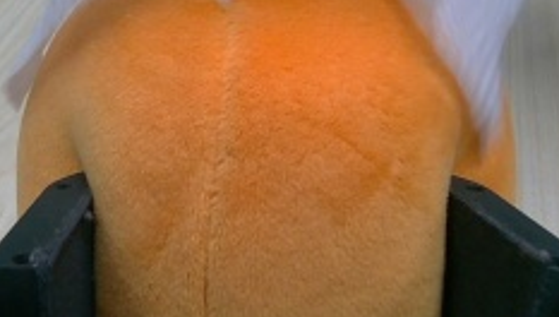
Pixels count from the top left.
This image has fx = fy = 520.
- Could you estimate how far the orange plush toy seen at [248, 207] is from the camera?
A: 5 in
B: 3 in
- B
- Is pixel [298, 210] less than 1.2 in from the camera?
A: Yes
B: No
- B
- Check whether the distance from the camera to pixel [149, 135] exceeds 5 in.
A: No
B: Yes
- A
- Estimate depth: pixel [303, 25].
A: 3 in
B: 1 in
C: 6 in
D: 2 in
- A
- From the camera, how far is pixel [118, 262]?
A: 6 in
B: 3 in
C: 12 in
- B
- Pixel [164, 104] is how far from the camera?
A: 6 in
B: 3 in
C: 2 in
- B
